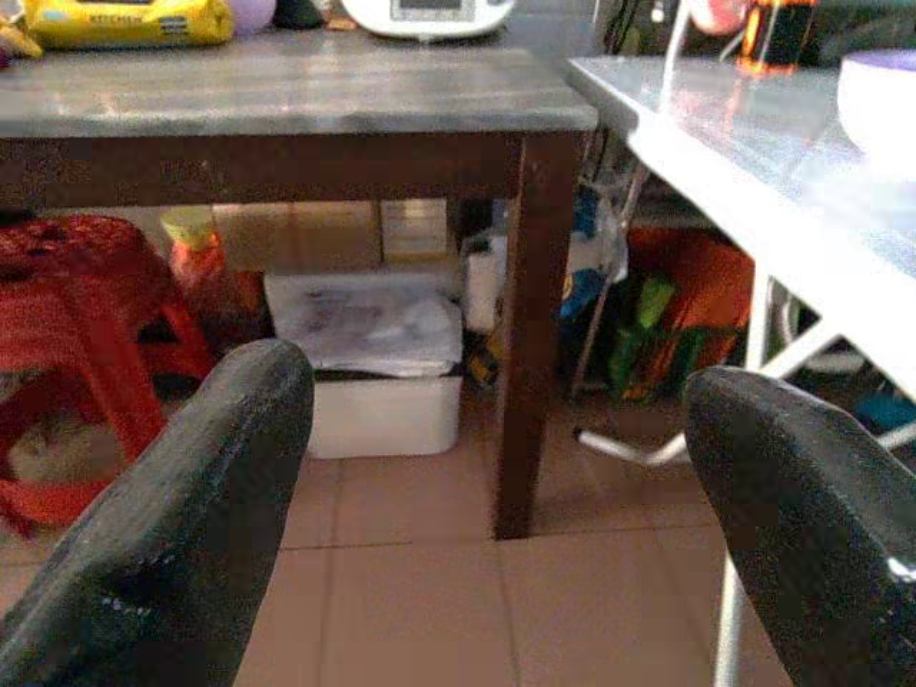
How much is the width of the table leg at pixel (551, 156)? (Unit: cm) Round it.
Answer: About 6 centimeters across.
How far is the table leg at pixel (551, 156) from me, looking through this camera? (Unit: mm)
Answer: It's 576 millimeters away.
